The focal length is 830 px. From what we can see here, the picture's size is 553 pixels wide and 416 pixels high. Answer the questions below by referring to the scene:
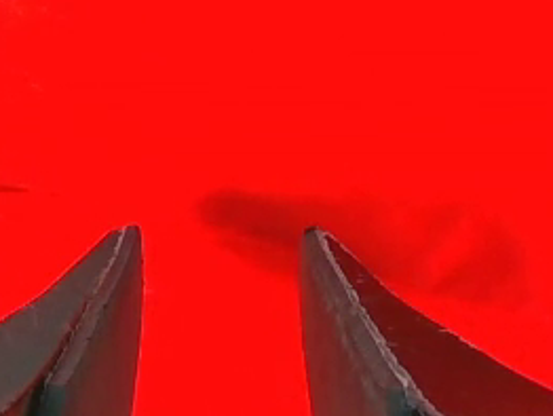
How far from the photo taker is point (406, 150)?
165 millimetres

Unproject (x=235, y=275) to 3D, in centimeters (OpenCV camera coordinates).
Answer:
(-0.9, 1.4, 18.2)

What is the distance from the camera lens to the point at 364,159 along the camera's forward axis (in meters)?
0.167

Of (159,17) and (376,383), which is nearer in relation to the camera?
(376,383)

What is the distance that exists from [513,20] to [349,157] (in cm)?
4.1

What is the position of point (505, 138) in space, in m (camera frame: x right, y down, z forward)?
(0.044, -0.014, 0.161)

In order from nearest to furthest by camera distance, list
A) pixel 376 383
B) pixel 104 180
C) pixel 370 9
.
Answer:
pixel 376 383
pixel 370 9
pixel 104 180

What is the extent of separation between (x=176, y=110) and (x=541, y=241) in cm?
7.8

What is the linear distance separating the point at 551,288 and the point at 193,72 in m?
0.085

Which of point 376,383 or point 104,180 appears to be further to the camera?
point 104,180

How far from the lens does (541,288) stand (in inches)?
6.81

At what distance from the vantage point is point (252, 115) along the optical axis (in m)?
0.166

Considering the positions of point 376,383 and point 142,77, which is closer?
point 376,383

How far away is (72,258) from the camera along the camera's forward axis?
0.186 meters

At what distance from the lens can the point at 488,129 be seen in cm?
16.1

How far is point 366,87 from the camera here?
0.528 feet

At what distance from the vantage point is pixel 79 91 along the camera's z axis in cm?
16.9

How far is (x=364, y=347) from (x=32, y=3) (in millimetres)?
108

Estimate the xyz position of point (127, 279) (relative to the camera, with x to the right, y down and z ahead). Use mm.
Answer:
(-22, 11, 124)

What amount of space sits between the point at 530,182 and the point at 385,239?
0.031 metres

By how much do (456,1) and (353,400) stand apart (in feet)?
0.292

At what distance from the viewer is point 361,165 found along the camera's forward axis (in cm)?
16.8

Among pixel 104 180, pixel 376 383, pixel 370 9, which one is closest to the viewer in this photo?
pixel 376 383
